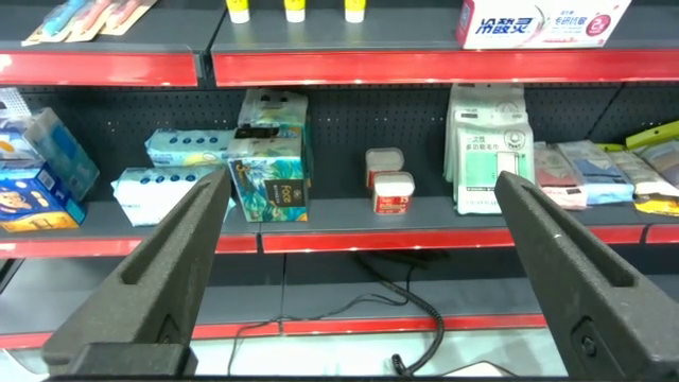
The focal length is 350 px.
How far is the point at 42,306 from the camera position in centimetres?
102.4

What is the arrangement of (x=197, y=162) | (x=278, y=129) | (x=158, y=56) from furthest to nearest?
(x=197, y=162) → (x=278, y=129) → (x=158, y=56)

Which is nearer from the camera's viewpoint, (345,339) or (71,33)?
(71,33)

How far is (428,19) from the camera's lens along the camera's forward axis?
0.515m

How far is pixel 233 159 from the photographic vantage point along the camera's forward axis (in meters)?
0.623

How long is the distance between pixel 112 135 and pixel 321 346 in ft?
2.674

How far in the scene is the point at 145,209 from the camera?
71.1cm

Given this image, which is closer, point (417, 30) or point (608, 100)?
point (417, 30)

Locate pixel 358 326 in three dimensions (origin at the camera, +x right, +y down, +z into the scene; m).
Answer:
(0.048, 0.380, 1.031)

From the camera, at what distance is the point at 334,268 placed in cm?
109.1

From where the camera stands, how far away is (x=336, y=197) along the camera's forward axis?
0.820m

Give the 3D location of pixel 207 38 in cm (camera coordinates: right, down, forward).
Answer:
(-17.9, -21.0, 46.2)

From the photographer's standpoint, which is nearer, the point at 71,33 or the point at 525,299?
the point at 71,33

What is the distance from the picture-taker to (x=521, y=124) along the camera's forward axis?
0.815 meters

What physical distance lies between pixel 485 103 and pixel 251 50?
595 millimetres

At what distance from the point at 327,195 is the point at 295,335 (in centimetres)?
49.9

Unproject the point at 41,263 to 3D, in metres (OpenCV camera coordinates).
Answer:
(-0.954, 0.211, 1.106)

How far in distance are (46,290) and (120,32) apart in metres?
0.973

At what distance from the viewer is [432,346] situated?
101.7 centimetres

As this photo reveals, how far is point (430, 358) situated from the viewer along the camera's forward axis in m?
1.002

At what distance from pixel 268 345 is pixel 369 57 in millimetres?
897

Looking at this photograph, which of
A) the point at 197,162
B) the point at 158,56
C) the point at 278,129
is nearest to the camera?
the point at 158,56

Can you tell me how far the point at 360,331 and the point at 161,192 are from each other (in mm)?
679
